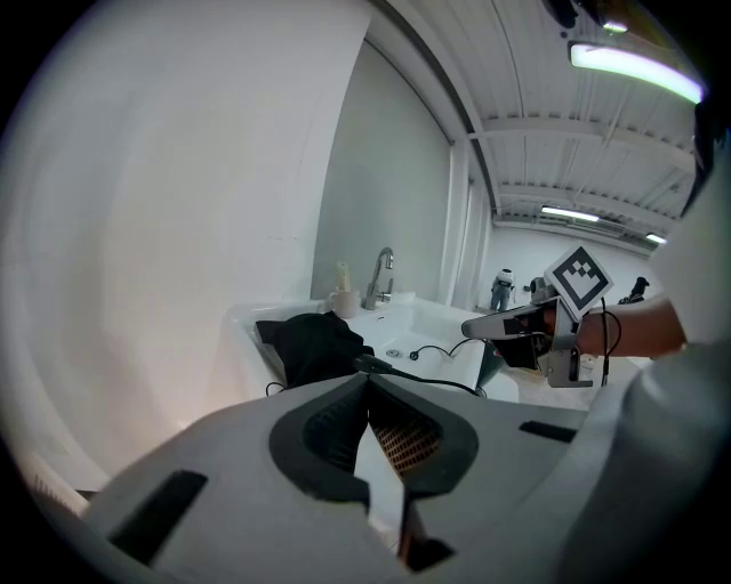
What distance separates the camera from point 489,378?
1178mm

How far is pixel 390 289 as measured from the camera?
2.396 feet

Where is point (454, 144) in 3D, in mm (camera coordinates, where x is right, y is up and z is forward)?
(1077, 1788, 1577)

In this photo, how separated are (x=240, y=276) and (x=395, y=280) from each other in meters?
0.84

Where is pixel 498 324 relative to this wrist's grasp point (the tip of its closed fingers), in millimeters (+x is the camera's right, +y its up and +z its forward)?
(153, 13, 67)

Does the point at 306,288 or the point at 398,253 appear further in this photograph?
the point at 398,253

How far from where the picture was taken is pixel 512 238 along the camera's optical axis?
359.5cm

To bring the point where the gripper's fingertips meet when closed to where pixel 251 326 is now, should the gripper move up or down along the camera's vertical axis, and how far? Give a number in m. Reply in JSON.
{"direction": "down", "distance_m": 0.037}

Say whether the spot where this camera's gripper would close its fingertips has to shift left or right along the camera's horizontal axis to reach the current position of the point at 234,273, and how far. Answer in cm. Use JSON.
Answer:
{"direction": "left", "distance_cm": 33.9}

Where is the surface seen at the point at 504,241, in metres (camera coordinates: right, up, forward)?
(3.641, 1.311, 3.710)

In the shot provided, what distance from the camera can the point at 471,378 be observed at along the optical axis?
0.28 meters

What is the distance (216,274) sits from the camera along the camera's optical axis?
0.34m

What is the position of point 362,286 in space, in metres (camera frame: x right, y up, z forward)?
(-0.012, 0.020, 0.828)

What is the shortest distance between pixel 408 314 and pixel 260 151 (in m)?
0.88

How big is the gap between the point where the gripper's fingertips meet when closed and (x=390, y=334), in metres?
0.65

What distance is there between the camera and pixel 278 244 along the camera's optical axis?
447 mm

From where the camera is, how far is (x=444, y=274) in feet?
5.71

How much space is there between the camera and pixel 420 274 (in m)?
1.35

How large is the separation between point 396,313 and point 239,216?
2.268ft

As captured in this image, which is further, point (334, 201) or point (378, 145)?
point (378, 145)

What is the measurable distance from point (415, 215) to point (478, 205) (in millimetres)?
2265

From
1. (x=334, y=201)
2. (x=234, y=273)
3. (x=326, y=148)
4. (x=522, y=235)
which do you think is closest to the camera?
(x=234, y=273)

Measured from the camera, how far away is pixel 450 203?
165.2 centimetres

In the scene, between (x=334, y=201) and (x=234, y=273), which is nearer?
(x=234, y=273)

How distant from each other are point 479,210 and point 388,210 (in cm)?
258.8

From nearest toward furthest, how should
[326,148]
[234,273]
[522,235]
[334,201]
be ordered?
1. [234,273]
2. [326,148]
3. [334,201]
4. [522,235]

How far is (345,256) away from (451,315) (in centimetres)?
60.9
